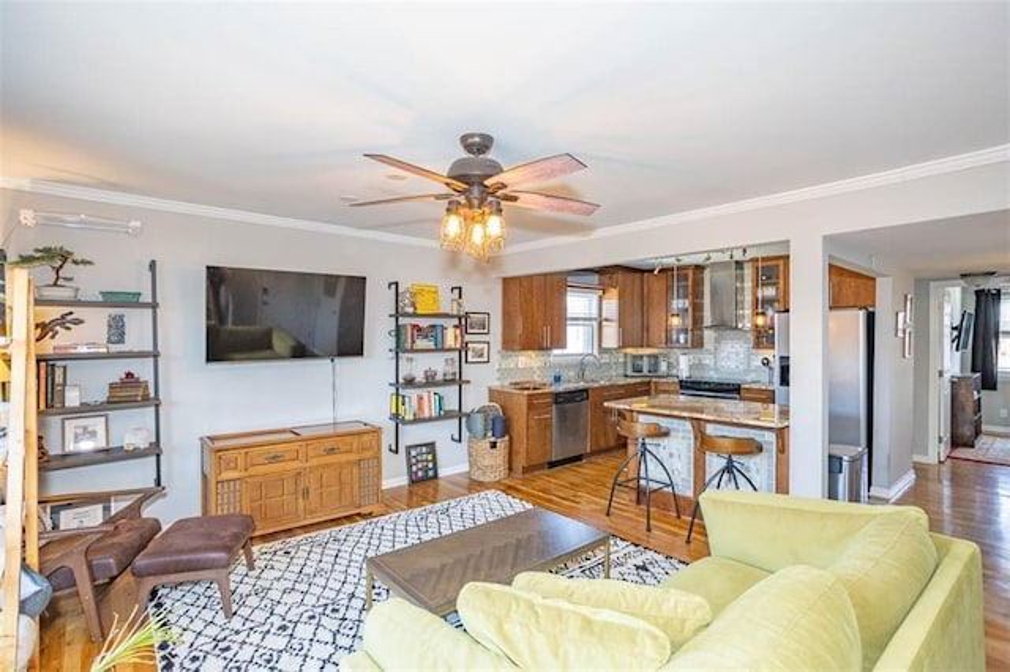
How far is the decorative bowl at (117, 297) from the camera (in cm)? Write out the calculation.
Opposite edges: (99, 296), (141, 297)
Actual size ~ 29.1 cm
Apparent size = sqrt((141 - 99)**2 + (297 - 296)**2) = 42 px
Focal length ~ 520 px
Depth = focal length * actual size / apparent size = 520 * 29.1 / 42 = 360.3 cm
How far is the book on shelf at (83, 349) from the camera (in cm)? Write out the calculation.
Opposite edges: (52, 349), (108, 347)
Actual size ~ 37.2 cm
Apparent size = sqrt((108 - 52)**2 + (349 - 347)**2) = 56 px
Depth = focal length * actual size / apparent size = 520 * 37.2 / 56 = 345.4 cm
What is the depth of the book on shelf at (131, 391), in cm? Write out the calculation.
Opposite edges: (107, 393), (149, 390)
Actual size ~ 30.0 cm
Apparent size = sqrt((149 - 107)**2 + (393 - 390)**2) = 42 px
Depth = focal length * actual size / apparent size = 520 * 30.0 / 42 = 371.4 cm
